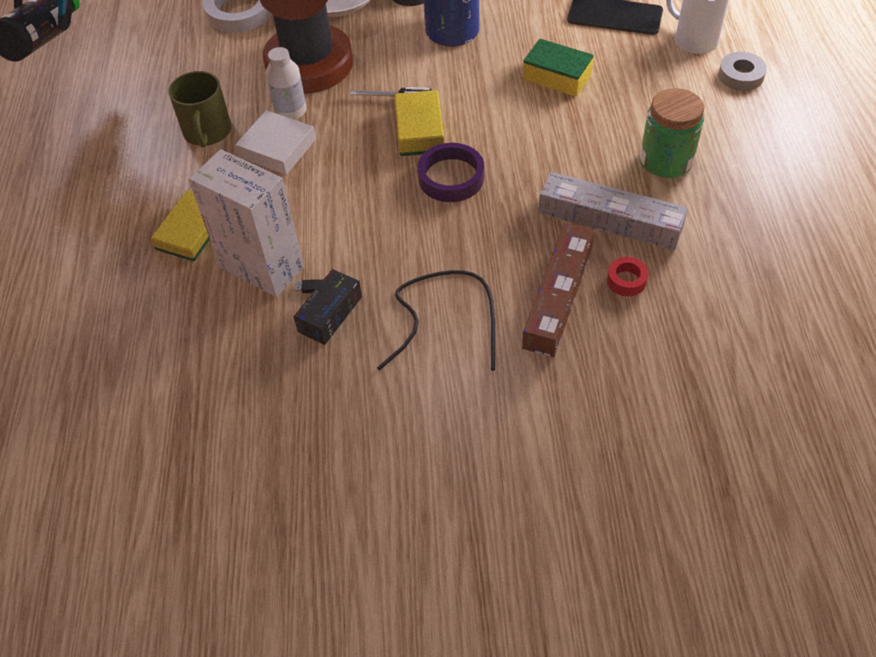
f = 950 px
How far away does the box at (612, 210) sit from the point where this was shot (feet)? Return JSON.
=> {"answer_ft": 4.2}
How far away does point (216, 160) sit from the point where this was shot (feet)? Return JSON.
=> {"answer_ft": 3.8}
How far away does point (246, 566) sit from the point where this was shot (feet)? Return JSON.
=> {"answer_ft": 3.4}
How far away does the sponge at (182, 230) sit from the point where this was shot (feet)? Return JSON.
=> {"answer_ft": 4.3}
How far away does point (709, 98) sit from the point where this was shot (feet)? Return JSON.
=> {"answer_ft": 4.7}
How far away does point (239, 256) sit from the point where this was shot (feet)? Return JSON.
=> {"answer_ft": 4.0}
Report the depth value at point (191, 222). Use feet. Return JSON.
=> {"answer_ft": 4.3}
